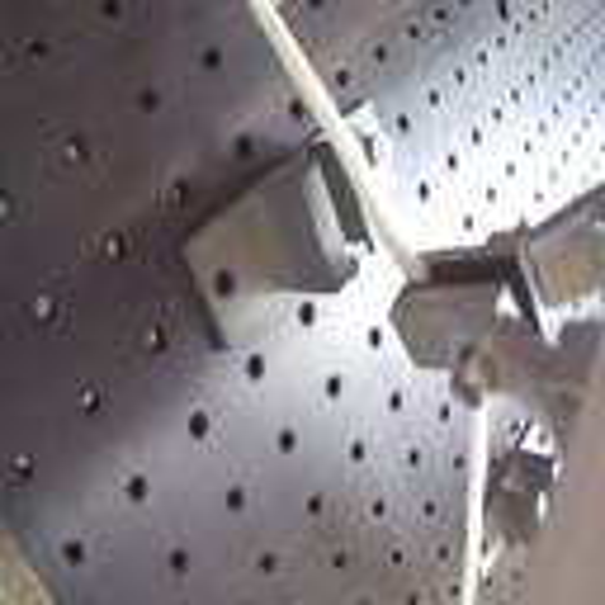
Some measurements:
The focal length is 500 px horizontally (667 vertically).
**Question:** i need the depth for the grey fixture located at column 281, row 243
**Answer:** 15.9 cm.

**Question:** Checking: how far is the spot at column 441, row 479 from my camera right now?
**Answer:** 22.8 cm.

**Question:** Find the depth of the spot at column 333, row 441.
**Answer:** 18.7 cm.

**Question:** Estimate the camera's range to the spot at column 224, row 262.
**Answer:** 15.4 cm.

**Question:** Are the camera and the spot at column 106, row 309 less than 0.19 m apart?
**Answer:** Yes.

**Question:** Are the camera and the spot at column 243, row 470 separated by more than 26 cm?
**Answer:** No.

